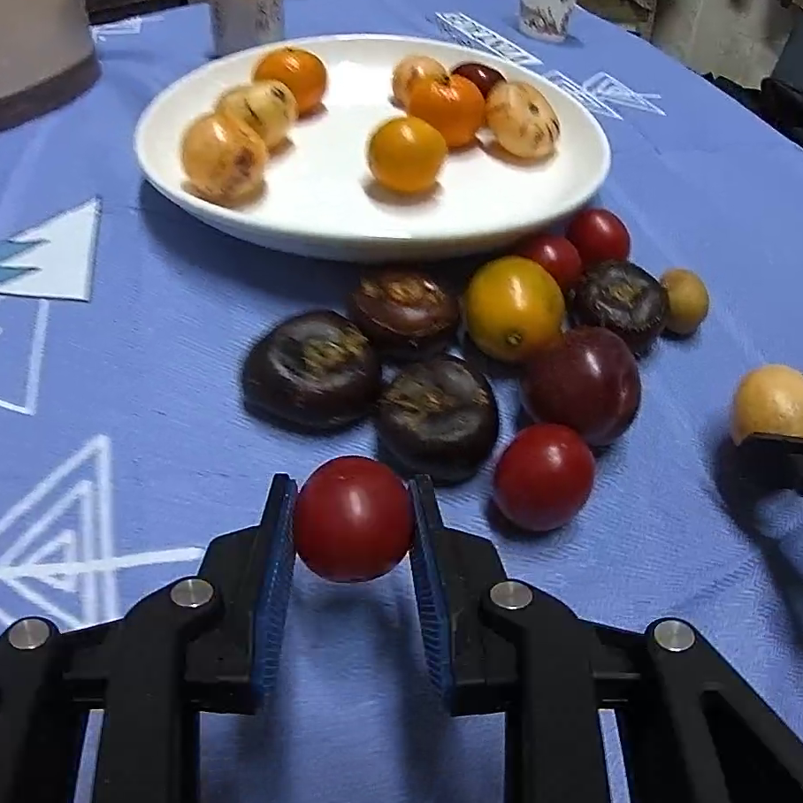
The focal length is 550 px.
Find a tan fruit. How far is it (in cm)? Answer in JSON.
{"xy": [777, 404], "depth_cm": 14.1}
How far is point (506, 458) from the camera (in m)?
0.148
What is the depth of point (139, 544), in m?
0.153
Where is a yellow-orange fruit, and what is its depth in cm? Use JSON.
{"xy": [515, 309], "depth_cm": 18.1}
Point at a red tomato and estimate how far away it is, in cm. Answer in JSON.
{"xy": [353, 517], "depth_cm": 10.5}
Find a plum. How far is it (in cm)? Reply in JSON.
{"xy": [583, 385], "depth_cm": 15.3}
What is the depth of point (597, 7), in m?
1.264
